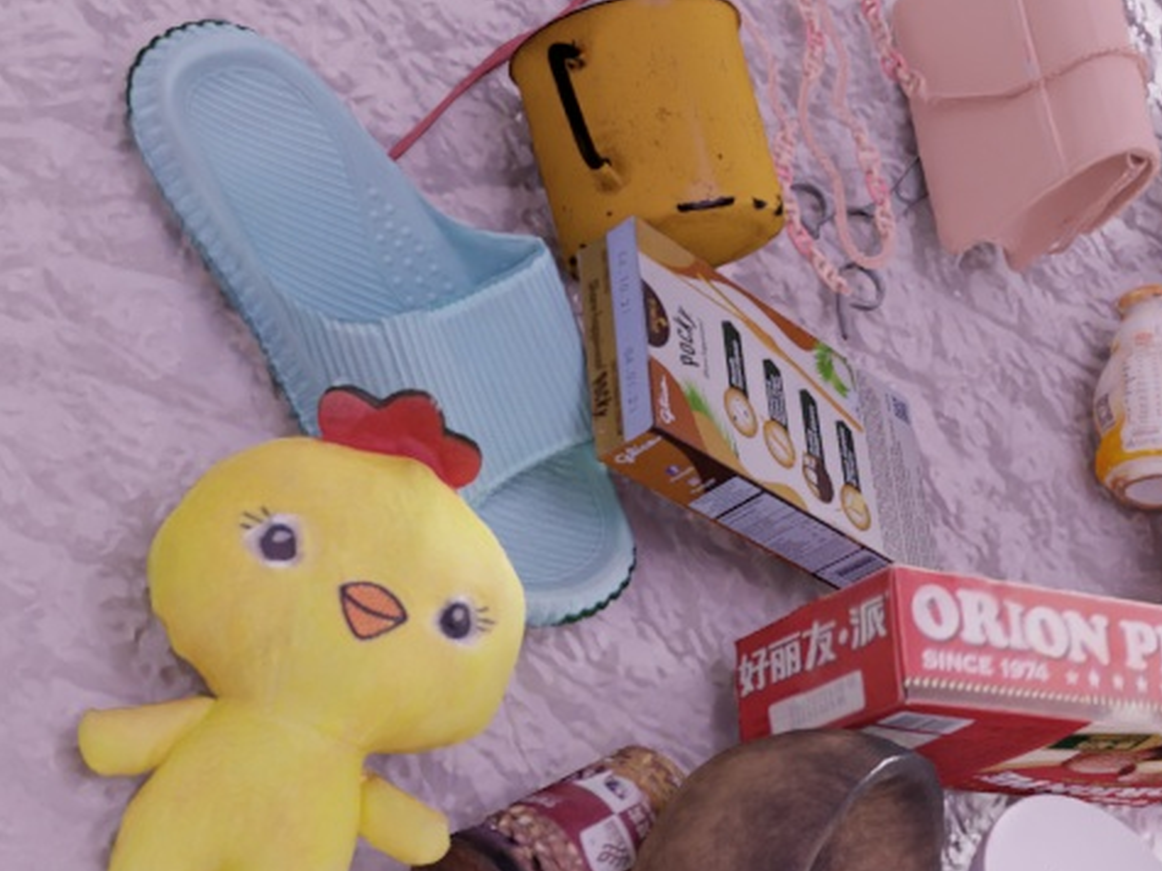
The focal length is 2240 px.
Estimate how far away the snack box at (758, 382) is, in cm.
94.3
